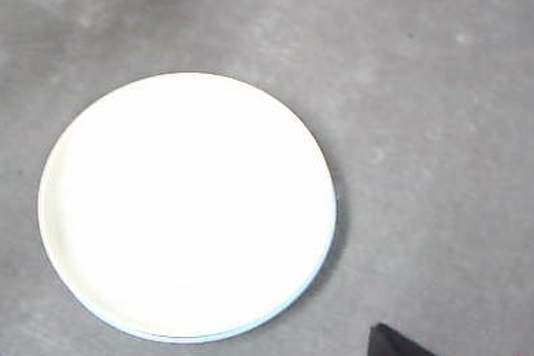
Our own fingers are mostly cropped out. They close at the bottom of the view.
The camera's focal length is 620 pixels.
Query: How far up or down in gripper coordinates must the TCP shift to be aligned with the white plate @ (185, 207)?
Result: 0.098 m down
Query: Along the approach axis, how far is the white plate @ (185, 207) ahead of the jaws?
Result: 0.316 m
